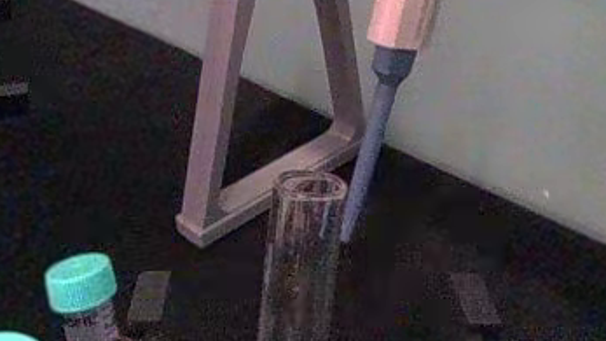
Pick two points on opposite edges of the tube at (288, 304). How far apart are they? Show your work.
Actual size ≈ 1.6 cm
Endpoints: (261, 302), (331, 309)
Apparent size = sqrt((331 - 261)^2 + (309 - 302)^2) = 70 px
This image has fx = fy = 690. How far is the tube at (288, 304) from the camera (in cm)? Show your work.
Distance from the camera = focal length * actual size / apparent size = 690 * 1.6 / 70 = 15.8 cm
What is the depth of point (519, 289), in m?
0.385
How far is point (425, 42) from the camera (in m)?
0.288
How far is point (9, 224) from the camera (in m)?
0.439
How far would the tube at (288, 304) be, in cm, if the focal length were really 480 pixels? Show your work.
Distance from the camera = focal length * actual size / apparent size = 480 * 1.6 / 70 = 11.0 cm
